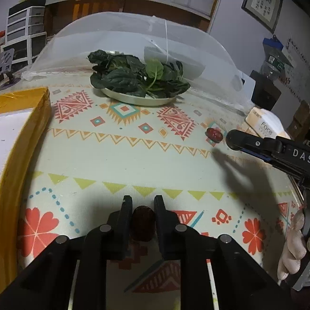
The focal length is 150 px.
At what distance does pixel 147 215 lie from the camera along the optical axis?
0.369 ft

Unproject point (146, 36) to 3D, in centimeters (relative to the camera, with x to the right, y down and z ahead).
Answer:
(-1.7, -36.5, 34.4)

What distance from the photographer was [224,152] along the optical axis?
231 millimetres

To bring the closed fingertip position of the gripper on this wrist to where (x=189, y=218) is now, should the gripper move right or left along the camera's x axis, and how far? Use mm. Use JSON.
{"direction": "right", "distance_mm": 47}

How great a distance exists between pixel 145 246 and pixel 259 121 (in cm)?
41.2

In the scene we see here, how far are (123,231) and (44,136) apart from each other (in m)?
0.164

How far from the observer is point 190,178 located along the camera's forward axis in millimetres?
173

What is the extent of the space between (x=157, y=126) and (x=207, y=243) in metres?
0.182

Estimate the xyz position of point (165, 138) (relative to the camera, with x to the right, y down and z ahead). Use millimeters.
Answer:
(14, -23, 209)

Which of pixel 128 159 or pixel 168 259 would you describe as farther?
pixel 128 159

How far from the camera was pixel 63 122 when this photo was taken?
0.588ft

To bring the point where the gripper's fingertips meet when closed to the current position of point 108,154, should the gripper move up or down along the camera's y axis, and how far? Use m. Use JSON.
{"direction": "up", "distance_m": 0.041}

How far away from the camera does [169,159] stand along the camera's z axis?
0.605 feet

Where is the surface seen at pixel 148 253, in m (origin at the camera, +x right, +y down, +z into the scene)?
(-0.004, 0.084, 0.105)

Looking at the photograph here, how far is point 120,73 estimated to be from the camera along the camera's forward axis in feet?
0.671

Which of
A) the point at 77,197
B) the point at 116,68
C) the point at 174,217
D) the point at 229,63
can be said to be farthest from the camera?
the point at 229,63

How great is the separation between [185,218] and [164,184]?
0.044 m

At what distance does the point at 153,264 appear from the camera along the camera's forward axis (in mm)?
99

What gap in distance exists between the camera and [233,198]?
17.0 centimetres

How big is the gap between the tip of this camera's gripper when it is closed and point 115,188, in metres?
0.031

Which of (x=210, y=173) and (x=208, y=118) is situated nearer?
(x=210, y=173)

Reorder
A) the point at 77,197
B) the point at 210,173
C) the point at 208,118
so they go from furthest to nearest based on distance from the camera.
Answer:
the point at 208,118, the point at 210,173, the point at 77,197

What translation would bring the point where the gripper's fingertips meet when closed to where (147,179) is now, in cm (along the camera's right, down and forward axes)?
(0.3, -1.4, 2.7)

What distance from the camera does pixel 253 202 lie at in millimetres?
177

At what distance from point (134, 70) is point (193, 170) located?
0.188 meters

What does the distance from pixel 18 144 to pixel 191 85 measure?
394 millimetres

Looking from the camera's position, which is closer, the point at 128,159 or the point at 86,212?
the point at 86,212
